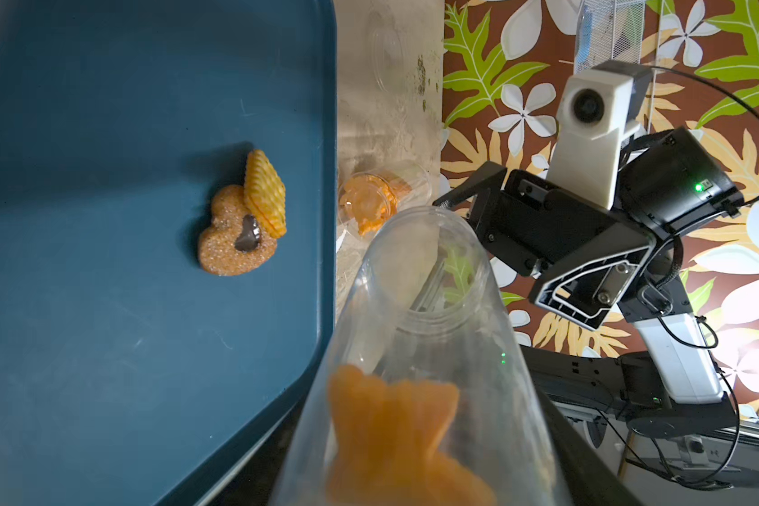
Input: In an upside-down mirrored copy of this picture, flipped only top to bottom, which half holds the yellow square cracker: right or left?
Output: left
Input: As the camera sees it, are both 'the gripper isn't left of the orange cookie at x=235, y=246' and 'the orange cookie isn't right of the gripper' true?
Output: yes
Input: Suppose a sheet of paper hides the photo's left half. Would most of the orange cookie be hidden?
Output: yes
